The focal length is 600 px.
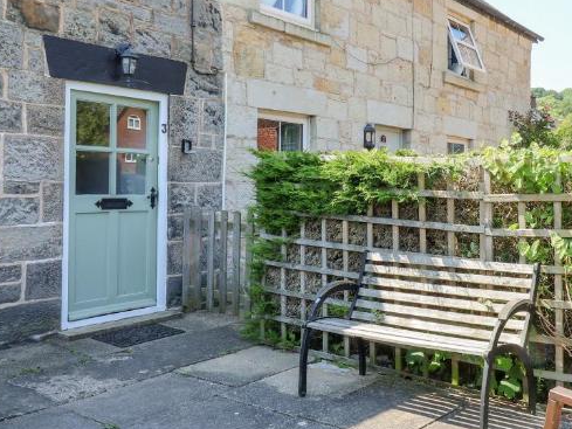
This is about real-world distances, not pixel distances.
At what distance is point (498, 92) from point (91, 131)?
9676 mm

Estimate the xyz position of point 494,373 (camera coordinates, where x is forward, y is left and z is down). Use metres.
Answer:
(3.98, -1.42, 1.08)

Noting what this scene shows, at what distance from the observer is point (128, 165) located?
648 cm

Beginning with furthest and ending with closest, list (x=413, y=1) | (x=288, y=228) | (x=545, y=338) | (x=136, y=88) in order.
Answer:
(x=413, y=1) → (x=136, y=88) → (x=288, y=228) → (x=545, y=338)

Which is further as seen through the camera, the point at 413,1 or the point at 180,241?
the point at 413,1

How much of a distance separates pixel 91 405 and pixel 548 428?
3055mm

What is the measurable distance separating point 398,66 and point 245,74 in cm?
363

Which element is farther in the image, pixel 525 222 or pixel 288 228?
pixel 288 228

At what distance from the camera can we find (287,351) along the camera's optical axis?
17.1 ft

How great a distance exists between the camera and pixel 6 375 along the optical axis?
4788 mm

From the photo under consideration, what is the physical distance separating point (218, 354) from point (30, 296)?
6.05 feet

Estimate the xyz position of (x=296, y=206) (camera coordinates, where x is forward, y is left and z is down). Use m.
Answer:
(5.07, -0.11, -0.07)

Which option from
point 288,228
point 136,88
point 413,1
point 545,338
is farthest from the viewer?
point 413,1

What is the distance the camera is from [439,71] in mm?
11020

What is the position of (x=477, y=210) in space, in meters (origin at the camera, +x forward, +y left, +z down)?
(4.02, -1.32, -0.02)

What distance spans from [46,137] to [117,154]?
0.77m

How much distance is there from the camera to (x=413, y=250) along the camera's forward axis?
4355 millimetres

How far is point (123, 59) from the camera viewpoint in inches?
240

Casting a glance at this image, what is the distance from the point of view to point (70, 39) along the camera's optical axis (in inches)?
232

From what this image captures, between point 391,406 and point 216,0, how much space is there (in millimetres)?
5196

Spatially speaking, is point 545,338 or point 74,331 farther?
point 74,331

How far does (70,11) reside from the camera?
5.90 meters

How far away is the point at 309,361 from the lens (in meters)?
4.89
